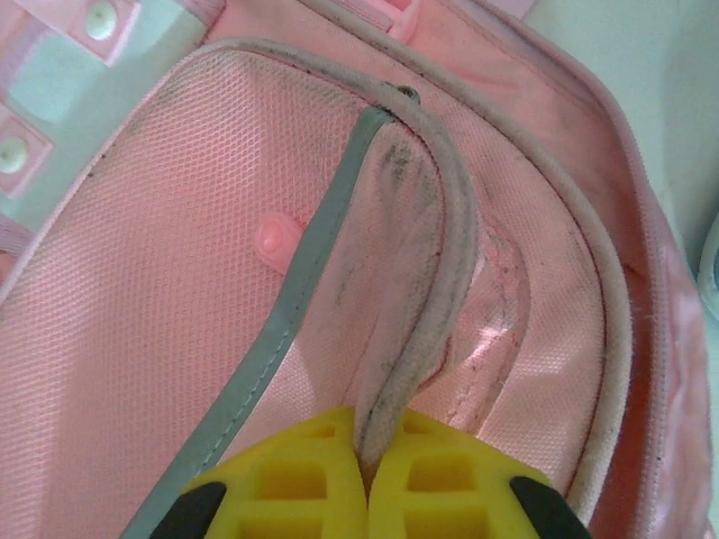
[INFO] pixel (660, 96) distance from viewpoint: 9.3 in
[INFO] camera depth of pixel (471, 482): 2.6 in
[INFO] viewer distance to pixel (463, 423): 3.7 in
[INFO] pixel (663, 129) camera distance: 9.2 in
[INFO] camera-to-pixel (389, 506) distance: 2.3 in
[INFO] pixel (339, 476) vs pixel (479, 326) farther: pixel (479, 326)
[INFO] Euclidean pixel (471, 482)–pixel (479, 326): 1.4 in
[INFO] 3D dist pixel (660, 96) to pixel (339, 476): 10.5 in
